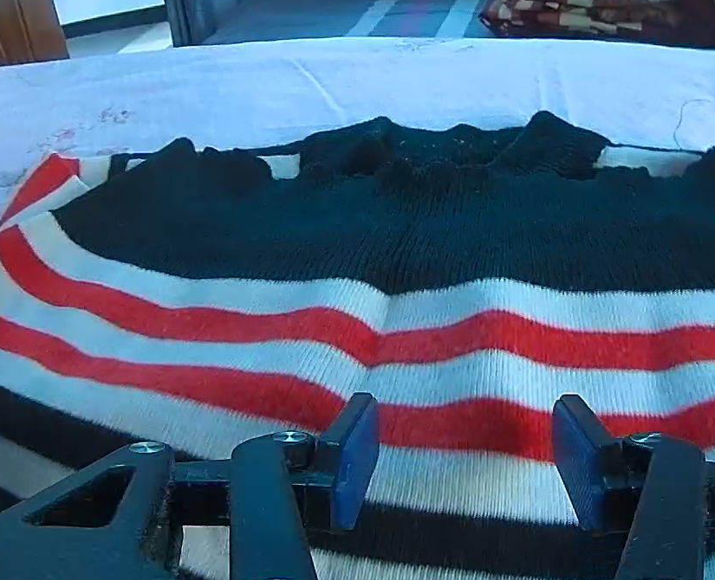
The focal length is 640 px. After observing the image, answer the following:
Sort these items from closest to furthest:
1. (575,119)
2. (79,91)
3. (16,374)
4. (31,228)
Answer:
(16,374), (31,228), (575,119), (79,91)

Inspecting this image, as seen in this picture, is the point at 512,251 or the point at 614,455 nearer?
the point at 614,455

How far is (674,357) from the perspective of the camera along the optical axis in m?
0.18

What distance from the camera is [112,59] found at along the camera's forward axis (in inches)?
22.18

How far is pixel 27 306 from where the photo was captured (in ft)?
0.83

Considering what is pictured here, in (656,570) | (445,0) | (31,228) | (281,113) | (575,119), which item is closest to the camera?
(656,570)

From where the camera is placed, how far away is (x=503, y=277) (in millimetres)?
218

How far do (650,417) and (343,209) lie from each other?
160 millimetres

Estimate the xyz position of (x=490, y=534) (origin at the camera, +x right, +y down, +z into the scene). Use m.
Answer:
(0.032, 0.062, 0.153)

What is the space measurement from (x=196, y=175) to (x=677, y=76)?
0.979 feet

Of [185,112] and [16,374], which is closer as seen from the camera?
[16,374]

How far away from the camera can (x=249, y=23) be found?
1.46 metres

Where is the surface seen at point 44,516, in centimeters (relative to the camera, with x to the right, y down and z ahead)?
(-4.3, 3.0, 7.6)

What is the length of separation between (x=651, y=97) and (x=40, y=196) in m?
0.36

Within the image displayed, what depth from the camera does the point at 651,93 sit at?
34.8 centimetres

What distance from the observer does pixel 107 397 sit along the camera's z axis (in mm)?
198

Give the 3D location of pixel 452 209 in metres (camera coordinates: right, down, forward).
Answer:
(0.040, -0.034, 0.268)

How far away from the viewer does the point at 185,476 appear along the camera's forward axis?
3.53 inches

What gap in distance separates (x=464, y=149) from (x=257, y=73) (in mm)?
213

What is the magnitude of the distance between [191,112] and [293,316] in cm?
26.3

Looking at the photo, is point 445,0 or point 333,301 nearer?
point 333,301

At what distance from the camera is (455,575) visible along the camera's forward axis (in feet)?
0.49

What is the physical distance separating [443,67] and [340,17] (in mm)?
1078
